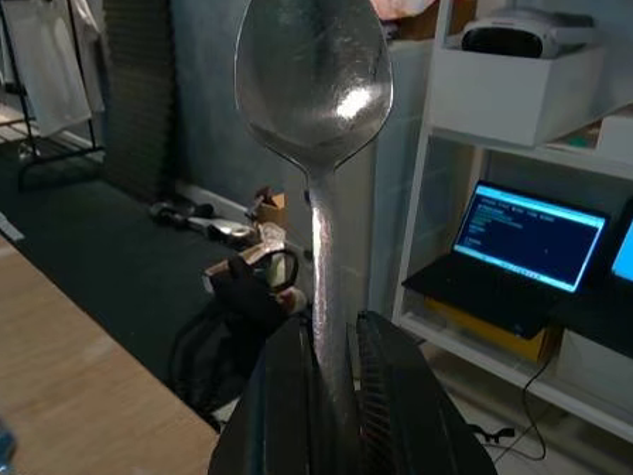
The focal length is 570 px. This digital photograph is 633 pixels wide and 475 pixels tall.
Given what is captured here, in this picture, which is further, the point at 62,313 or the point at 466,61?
the point at 466,61

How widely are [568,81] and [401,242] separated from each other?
1.419ft

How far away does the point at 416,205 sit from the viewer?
3.625 ft

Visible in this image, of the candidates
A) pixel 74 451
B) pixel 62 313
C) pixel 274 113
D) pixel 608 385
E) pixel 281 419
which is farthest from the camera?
pixel 608 385

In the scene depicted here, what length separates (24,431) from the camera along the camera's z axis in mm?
285

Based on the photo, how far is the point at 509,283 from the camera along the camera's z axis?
1.140 metres

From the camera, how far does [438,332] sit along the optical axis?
1141 millimetres

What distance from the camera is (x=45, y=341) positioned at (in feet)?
1.177

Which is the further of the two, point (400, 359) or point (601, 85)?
point (601, 85)

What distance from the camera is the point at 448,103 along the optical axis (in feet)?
3.378

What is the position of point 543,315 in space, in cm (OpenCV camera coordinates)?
(39.9, 13.9, 104.7)

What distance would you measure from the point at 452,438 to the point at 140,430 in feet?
0.817

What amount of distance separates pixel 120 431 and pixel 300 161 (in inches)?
8.59

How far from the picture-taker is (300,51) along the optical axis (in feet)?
0.452

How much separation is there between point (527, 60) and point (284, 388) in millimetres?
953

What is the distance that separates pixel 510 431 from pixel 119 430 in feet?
3.467

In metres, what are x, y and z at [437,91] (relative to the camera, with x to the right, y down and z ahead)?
(0.210, -0.256, 1.039)

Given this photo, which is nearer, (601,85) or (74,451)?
(74,451)

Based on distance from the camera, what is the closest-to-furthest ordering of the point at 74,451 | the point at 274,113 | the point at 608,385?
the point at 274,113, the point at 74,451, the point at 608,385

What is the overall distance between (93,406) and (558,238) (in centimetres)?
100.7

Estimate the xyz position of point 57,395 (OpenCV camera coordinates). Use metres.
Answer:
(-0.147, 0.090, 0.312)

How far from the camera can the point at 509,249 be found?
1.176 meters

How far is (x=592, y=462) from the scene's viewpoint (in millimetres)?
1106
